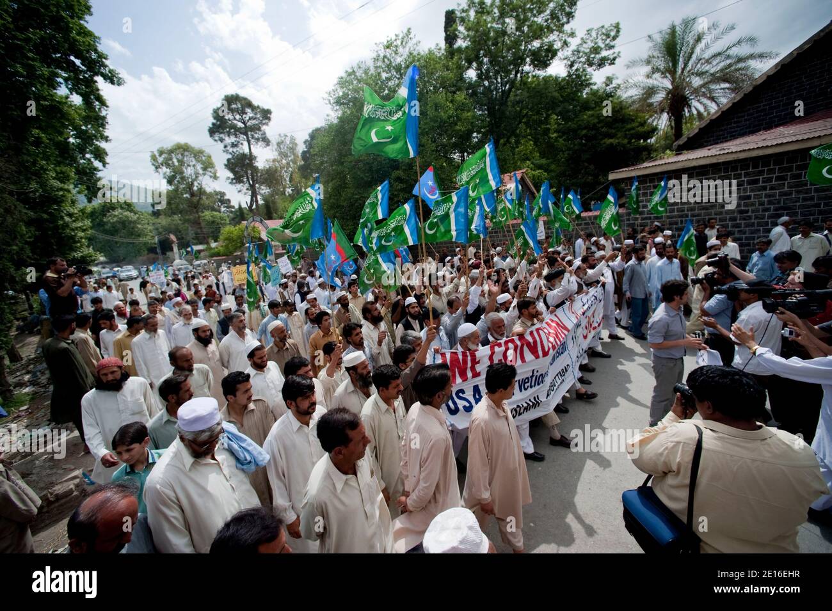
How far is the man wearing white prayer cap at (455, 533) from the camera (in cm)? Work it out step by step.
Endpoints: (422, 542), (490, 542)
True size ~ 29.7 cm
Size in the image = 490 - 422 = 68 px
Focal length ~ 390 px
Depth = focal length * true size / size in the image = 390 * 29.7 / 68 = 170.3 cm
